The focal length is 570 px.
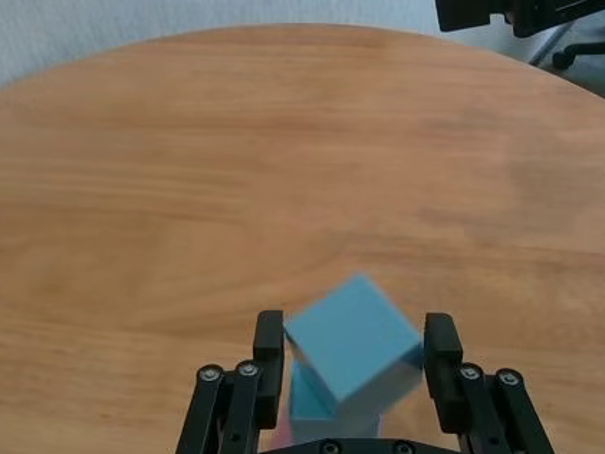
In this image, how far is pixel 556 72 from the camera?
1.716 m

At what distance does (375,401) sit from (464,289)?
12.4cm

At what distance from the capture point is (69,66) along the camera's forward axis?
452 millimetres

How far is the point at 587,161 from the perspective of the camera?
33.6cm

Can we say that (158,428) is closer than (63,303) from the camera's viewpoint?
Yes

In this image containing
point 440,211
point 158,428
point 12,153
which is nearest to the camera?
point 158,428

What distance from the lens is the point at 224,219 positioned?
327 mm

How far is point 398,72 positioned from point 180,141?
16.8 centimetres

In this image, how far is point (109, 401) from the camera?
0.846 ft

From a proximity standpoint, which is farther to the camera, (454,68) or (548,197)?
(454,68)

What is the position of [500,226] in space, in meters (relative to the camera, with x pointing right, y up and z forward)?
(0.109, 0.001, 0.308)

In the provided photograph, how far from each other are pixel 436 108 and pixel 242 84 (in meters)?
0.144

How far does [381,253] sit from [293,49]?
0.218 m

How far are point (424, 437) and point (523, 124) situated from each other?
8.77 inches

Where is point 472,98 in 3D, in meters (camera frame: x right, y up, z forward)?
(0.119, 0.090, 0.386)

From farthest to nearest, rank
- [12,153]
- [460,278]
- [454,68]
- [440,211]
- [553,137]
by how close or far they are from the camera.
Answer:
[454,68]
[12,153]
[553,137]
[440,211]
[460,278]

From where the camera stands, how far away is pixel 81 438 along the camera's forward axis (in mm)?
247

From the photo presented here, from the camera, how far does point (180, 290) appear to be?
295 millimetres

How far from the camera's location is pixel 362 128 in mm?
373

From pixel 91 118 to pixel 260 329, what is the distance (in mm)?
292

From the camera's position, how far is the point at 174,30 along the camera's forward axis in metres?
0.553

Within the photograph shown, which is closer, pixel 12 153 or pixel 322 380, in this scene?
pixel 322 380

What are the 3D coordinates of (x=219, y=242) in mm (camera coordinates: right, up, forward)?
(-46, -8, 315)
